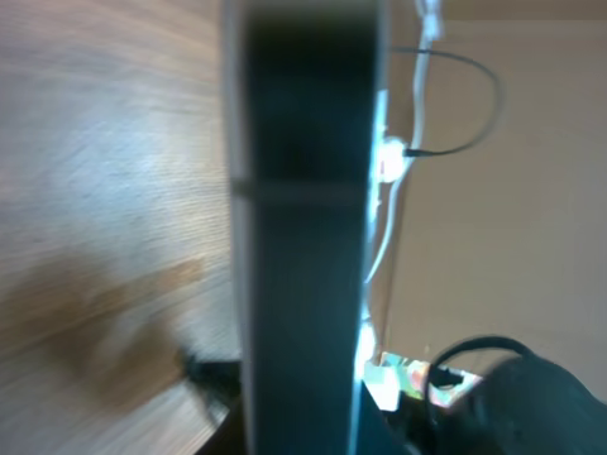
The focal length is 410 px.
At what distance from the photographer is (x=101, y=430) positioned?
0.213 metres

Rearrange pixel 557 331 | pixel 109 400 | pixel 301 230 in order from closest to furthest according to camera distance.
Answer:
pixel 301 230 < pixel 109 400 < pixel 557 331

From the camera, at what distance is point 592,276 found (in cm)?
80.8

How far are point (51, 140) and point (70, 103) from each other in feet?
0.057

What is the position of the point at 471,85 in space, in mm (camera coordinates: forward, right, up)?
(858, 355, 301)

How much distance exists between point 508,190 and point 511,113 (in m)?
0.158

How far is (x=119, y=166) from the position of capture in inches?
7.60

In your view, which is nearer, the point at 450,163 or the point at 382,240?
the point at 382,240

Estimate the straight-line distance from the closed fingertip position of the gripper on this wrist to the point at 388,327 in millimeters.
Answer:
953

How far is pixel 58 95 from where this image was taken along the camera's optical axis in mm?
161

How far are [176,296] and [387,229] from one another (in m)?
0.605

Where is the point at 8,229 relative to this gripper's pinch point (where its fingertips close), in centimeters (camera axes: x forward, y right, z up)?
(5.8, -11.0, 3.3)

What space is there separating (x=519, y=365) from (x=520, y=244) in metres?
0.749

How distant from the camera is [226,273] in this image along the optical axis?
0.295 m

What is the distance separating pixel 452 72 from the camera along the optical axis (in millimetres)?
872

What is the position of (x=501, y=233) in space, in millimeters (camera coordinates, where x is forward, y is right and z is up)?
(862, 422, -12)

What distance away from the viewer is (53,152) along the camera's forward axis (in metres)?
0.163

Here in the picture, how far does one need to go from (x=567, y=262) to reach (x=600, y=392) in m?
0.289

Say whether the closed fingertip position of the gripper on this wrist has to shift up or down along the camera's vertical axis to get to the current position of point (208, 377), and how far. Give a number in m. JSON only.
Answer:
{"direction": "down", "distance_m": 0.064}

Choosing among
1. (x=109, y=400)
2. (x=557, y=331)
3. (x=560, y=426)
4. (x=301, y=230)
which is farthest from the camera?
(x=557, y=331)

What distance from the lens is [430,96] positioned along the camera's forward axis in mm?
902

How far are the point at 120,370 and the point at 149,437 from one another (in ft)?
0.204

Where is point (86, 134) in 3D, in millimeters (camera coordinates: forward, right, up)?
(175, -92, 39)

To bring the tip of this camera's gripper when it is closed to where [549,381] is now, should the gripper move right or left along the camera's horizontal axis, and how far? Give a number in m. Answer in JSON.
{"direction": "right", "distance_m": 0.113}

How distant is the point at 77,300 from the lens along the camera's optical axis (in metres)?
0.185

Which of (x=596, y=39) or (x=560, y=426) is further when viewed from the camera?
(x=596, y=39)

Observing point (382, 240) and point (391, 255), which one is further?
point (391, 255)
